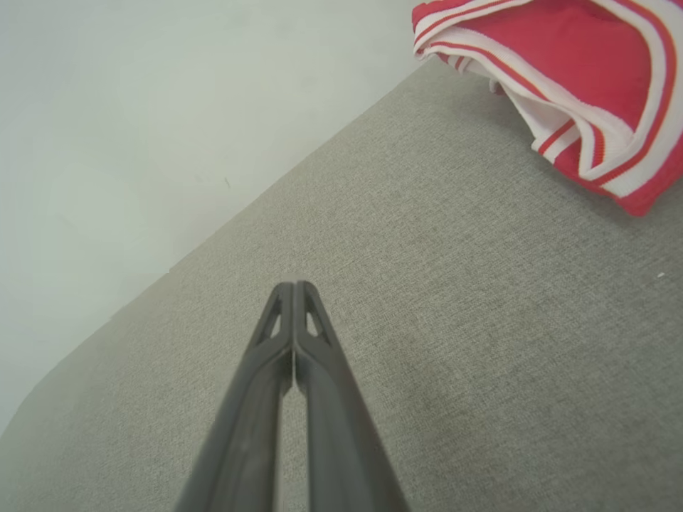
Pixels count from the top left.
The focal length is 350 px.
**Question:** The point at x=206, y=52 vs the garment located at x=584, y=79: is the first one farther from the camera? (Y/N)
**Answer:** Y

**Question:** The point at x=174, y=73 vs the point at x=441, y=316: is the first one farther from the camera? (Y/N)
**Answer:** Y

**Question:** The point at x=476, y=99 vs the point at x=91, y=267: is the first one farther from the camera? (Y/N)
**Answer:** N

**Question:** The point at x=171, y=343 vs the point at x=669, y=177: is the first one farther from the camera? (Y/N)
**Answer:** Y

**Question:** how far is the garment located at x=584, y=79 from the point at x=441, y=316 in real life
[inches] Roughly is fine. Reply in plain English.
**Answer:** ~5 inches

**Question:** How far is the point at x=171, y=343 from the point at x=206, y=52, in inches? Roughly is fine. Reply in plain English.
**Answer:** The distance is about 17 inches.

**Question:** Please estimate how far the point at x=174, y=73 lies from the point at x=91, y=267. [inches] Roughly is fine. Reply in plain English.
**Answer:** About 15 inches apart.

